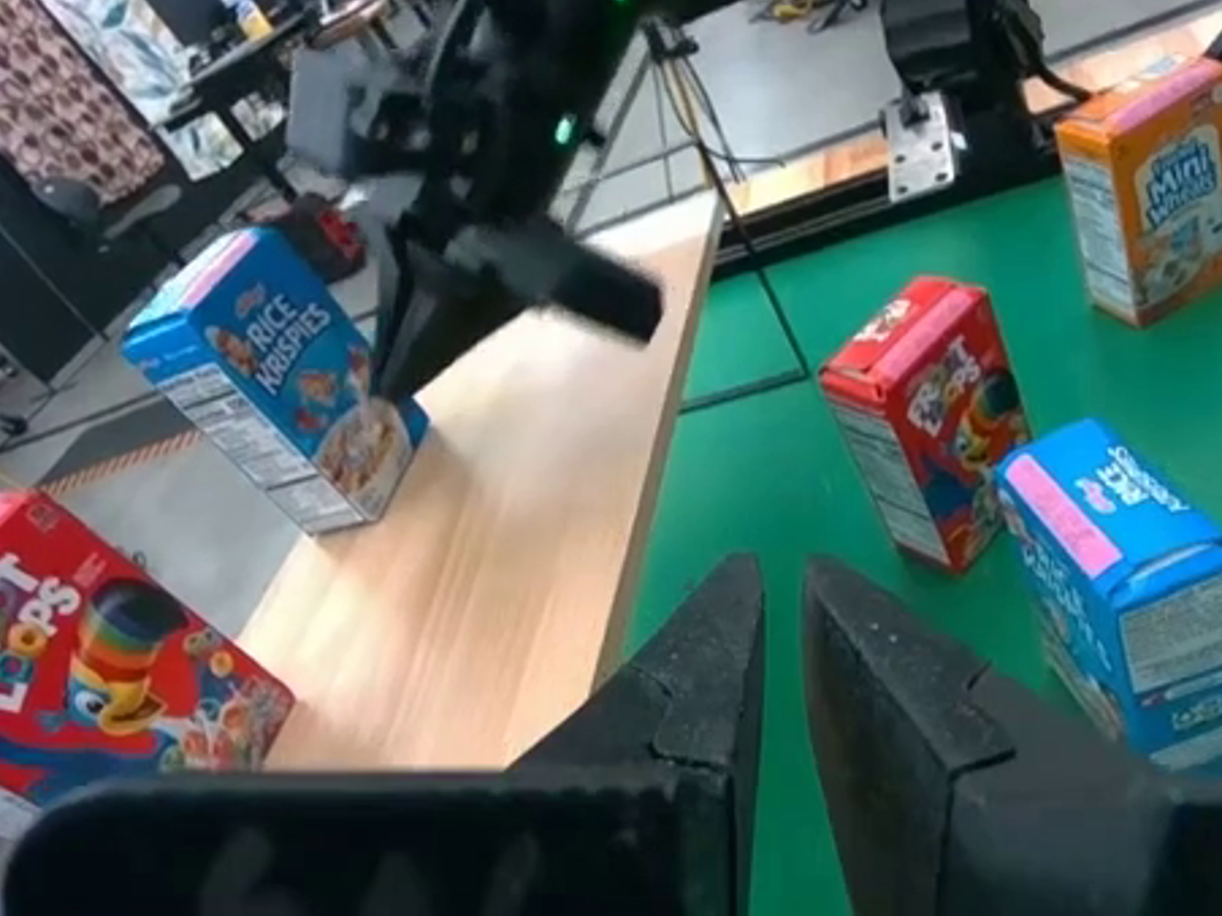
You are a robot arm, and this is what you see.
Need the blue cereal box near (245, 342)'s length. Use millimeters.

123

Grasp planning: width of the blue cereal box near (245, 342)? Use millimeters.

79

Depth-wise, which is further back, the blue cereal box near (245, 342) or the red cereal box near (33, 681)?

blue cereal box

